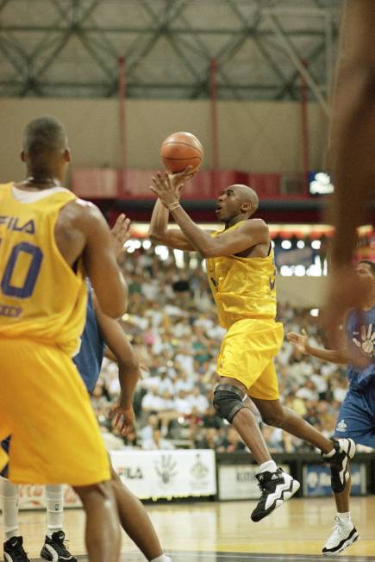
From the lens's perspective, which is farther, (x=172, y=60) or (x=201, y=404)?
(x=172, y=60)

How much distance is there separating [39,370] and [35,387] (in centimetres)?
9

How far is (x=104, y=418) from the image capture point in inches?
988

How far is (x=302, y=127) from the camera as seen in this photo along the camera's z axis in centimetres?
4452

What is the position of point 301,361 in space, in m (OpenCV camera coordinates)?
(2.41, 1.71, 34.80)

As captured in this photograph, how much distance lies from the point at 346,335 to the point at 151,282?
1390 inches

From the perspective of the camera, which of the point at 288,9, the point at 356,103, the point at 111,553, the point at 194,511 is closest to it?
the point at 356,103

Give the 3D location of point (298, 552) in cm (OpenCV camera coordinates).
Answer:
(79, 193, 1166)

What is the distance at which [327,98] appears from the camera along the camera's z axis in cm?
4409

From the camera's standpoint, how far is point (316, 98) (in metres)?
44.9

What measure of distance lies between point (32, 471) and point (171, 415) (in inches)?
812

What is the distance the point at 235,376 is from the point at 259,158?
109 ft

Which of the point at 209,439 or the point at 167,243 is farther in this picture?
the point at 209,439

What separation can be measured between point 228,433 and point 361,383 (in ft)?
44.4

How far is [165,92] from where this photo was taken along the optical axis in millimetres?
45063

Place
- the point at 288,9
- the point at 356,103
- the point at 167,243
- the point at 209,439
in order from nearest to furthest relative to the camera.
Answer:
the point at 356,103 < the point at 167,243 < the point at 209,439 < the point at 288,9

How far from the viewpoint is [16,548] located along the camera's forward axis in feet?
33.0

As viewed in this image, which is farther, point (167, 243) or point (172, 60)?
point (172, 60)

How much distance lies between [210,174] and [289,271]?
3338mm

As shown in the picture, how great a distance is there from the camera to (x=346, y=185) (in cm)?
250

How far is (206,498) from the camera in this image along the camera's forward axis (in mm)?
23624

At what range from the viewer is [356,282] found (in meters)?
2.61

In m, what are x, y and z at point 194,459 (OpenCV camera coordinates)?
(0.10, 2.54, 23.35)
